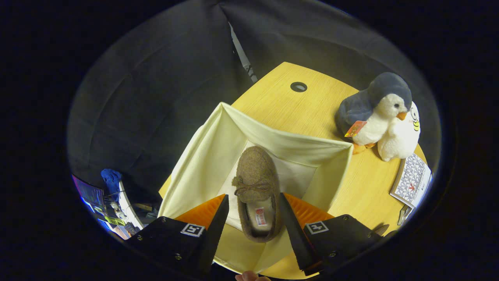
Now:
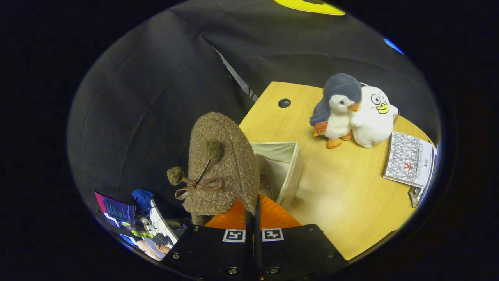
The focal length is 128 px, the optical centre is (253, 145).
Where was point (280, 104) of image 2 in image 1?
[292, 87]
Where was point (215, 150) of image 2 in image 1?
moved
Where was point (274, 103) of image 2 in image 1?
[285, 84]
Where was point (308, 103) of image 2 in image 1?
[329, 94]
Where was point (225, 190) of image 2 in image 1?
moved
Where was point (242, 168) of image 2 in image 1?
moved
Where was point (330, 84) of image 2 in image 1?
[387, 80]
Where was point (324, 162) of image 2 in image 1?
hidden
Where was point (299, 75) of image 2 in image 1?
[320, 61]
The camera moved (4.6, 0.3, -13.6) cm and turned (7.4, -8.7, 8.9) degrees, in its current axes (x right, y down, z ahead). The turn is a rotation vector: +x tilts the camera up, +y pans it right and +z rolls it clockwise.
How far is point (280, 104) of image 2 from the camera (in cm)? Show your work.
In image 1: (292, 87)
Lens distortion: too large to triangulate
Depth by eye ≈ 52.6 cm
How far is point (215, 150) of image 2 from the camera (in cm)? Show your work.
In image 1: it moved, so can't triangulate
Depth by eye ≈ 13.1 cm
